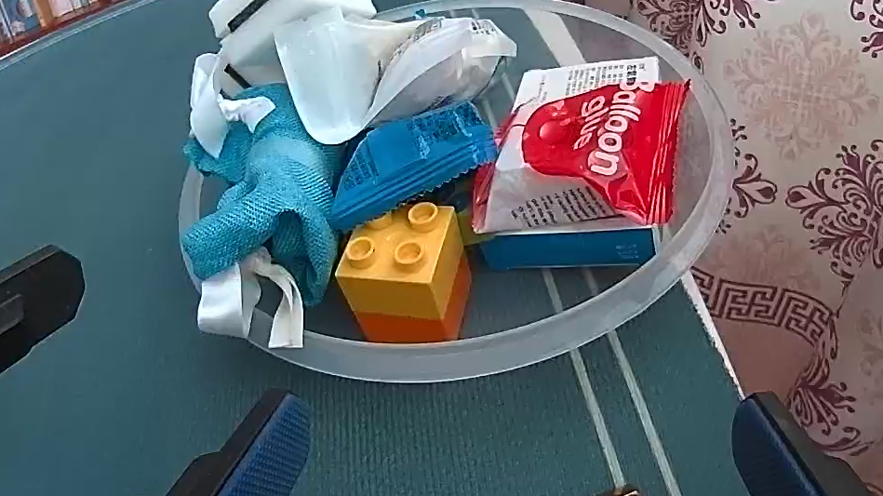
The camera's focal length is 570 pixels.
Moving the red balloon-glue packet horizontally to reach the blue pack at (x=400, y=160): right or left? left
In relation to the yellow brick at (x=400, y=261), is the red balloon-glue packet right or left in the image? right
In the image, should the yellow brick at (x=400, y=261) move up or down to reach the blue pack? up
If the yellow brick at (x=400, y=261) is your reference, is the red balloon-glue packet up or down in this image? up
